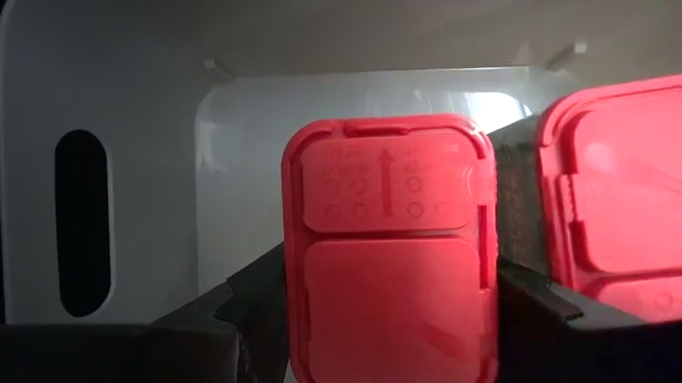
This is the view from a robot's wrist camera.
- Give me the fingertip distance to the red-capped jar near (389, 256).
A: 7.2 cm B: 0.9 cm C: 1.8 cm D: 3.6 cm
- D
